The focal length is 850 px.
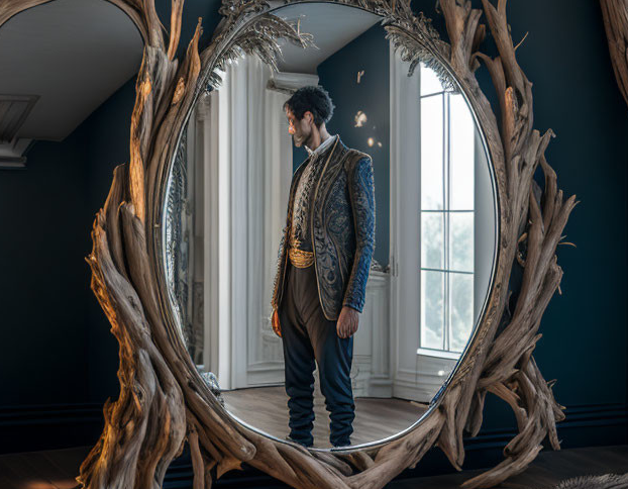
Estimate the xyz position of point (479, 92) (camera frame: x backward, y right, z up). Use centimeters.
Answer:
(-296, 56, 52)

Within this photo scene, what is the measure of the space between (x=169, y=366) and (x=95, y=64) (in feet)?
3.01

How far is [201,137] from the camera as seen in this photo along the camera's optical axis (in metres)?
2.54

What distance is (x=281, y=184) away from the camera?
2624 millimetres

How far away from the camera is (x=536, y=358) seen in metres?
3.24

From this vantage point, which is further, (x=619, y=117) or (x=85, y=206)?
(x=619, y=117)

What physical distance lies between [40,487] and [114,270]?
749mm

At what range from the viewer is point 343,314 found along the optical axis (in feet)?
8.87

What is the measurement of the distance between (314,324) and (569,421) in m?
1.27

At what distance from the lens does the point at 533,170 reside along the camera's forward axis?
120 inches

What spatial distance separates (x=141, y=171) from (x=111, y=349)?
547mm

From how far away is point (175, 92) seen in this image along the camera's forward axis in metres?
2.53

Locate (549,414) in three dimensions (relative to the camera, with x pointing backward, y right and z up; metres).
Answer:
(-2.99, 0.82, -0.59)

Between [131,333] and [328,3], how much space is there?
4.01 ft

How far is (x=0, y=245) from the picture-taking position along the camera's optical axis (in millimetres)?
2508

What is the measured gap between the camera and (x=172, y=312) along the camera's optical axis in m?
2.46

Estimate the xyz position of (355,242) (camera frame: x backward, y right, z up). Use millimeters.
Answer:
(-2725, 133, 5)

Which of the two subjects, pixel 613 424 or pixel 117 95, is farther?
pixel 613 424

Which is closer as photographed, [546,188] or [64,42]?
[64,42]

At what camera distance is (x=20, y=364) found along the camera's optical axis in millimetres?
2549

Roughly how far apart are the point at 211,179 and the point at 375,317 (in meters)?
0.70
